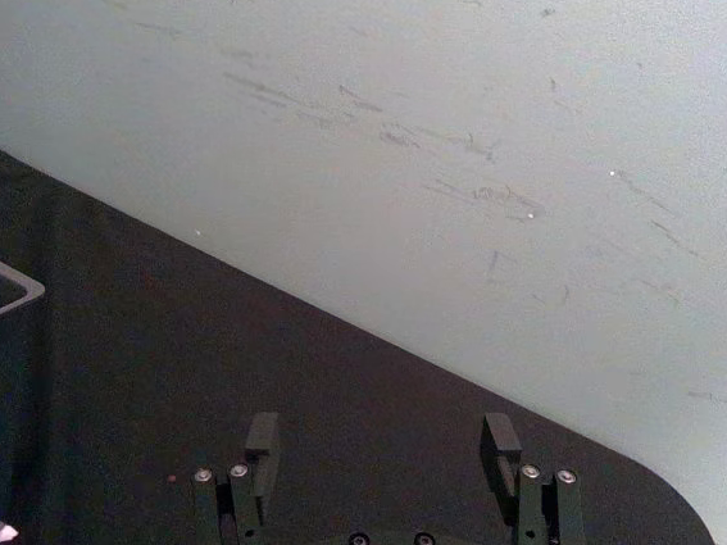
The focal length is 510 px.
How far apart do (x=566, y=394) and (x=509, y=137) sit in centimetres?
22.8

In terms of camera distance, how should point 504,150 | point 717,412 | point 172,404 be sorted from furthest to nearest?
1. point 717,412
2. point 504,150
3. point 172,404

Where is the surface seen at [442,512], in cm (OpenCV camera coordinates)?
(5.0, 15.1, 31.8)

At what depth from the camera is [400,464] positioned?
13.40 inches

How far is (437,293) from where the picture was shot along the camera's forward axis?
0.439m

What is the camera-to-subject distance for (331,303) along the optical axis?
0.470 m

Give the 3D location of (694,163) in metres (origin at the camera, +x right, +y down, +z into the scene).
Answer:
(0.232, -0.077, 0.353)

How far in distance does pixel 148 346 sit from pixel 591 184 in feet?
1.122

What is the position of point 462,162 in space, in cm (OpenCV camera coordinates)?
(7.7, -8.6, 39.4)

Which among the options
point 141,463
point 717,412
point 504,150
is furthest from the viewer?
point 717,412

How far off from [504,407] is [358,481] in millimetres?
174

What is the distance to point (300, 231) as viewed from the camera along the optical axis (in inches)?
17.79

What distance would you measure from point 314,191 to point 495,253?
0.161m

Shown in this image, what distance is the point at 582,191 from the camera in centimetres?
37.9

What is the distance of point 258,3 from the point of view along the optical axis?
15.33 inches

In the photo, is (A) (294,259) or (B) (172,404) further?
(A) (294,259)

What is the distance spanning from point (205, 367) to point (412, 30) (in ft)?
0.937

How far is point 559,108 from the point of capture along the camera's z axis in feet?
1.189

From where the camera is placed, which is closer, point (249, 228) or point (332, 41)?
point (332, 41)

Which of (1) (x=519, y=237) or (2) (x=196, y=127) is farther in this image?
(2) (x=196, y=127)

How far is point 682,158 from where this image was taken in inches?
13.93

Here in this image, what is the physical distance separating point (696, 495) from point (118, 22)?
0.653 metres

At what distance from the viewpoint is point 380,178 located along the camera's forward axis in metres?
0.416
